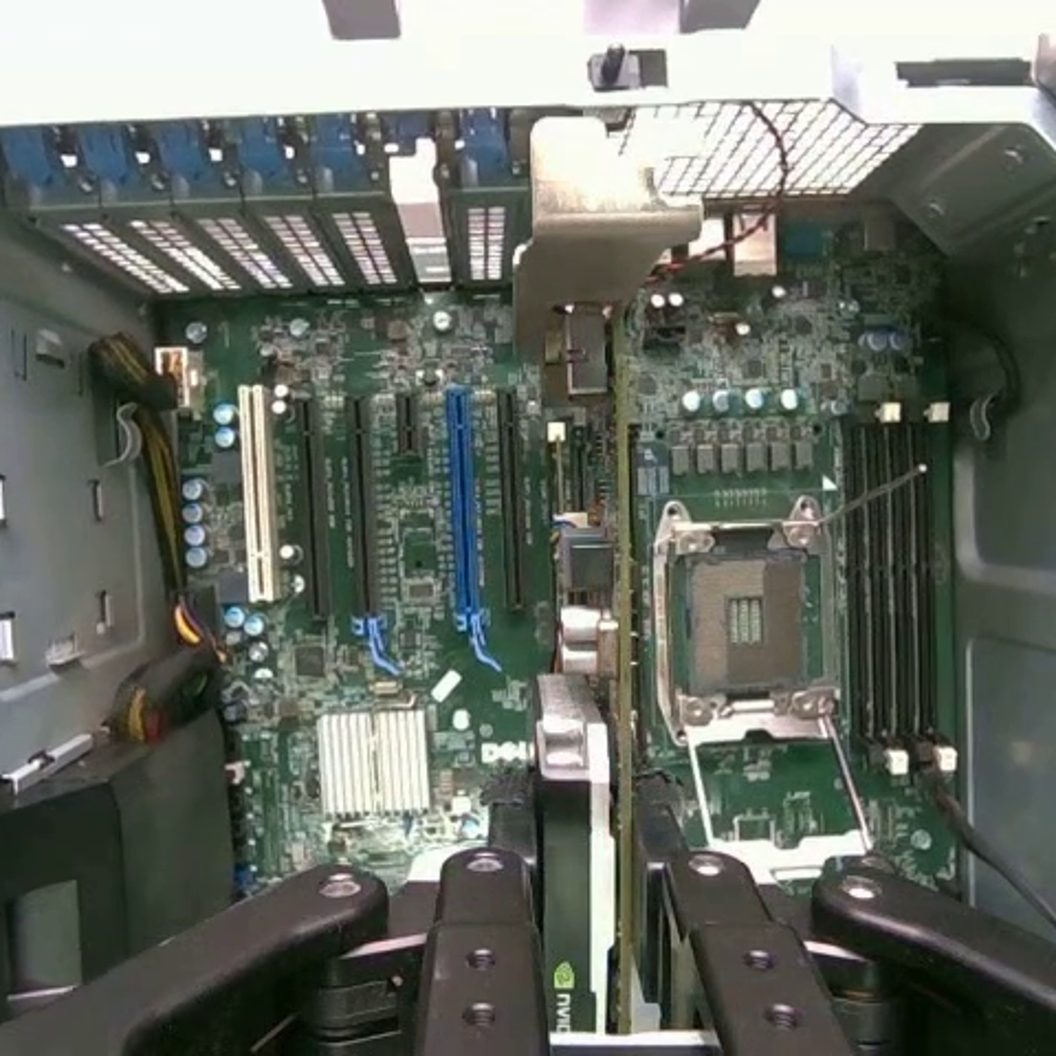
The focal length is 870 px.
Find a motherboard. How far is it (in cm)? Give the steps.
Pixel: (405, 522)
Edges: (187, 572), (948, 553)
Size in the image = √((948 - 187)² + (572 - 553)²) = 761 px
Actual size ≈ 31.8 cm
Depth = focal length × actual size / size in the image = 870 × 31.8 / 761 = 36.4 cm
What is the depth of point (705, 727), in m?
0.356
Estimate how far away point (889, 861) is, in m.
0.369
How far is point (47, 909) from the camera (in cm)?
23.2
